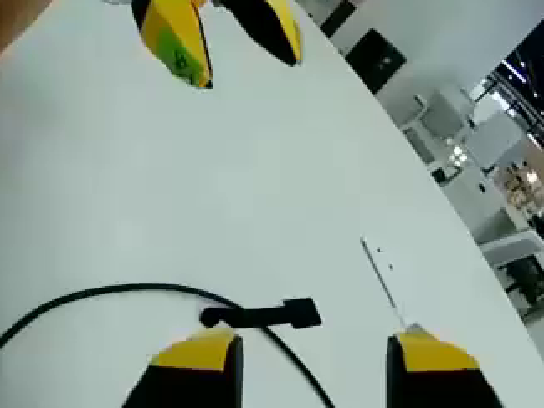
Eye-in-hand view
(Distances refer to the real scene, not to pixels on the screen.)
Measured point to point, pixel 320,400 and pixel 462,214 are 221.6 cm apart.
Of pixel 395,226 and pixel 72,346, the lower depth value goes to pixel 72,346.
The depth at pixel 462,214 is 214.6 cm.
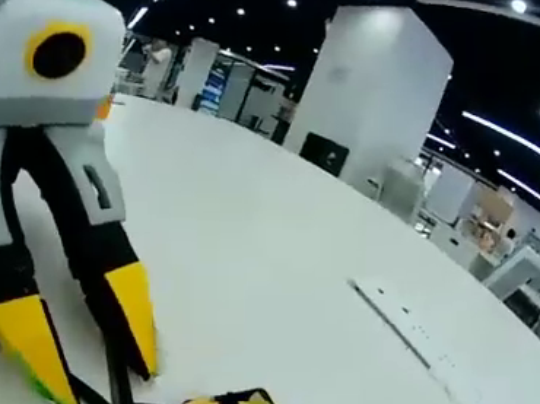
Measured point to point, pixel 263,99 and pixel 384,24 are 389.3 cm apart.
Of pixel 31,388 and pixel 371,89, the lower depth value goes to pixel 31,388.
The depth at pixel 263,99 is 616.9 cm.
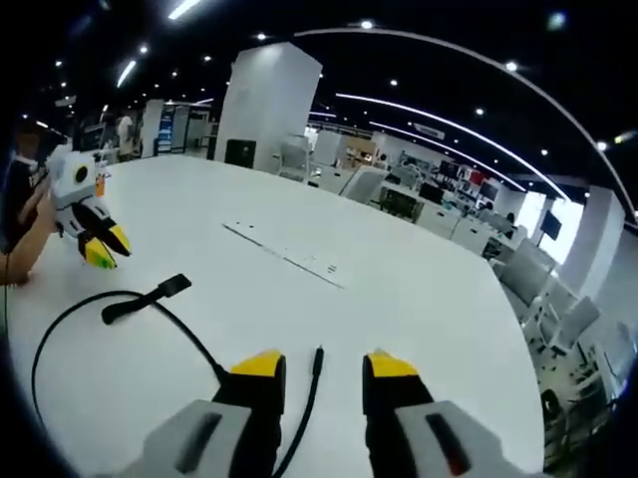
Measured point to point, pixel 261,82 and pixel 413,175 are 252.9 cm apart.
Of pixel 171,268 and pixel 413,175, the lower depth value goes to pixel 171,268.
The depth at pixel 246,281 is 29.3 cm.
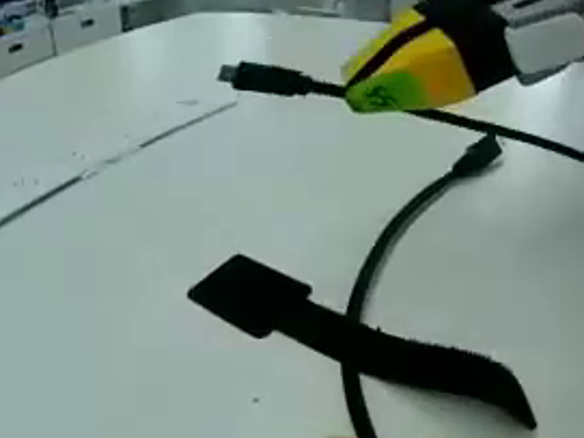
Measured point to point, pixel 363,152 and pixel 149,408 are 21.2 cm apart.
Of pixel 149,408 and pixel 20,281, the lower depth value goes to pixel 149,408.
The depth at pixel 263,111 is 37.5 cm.
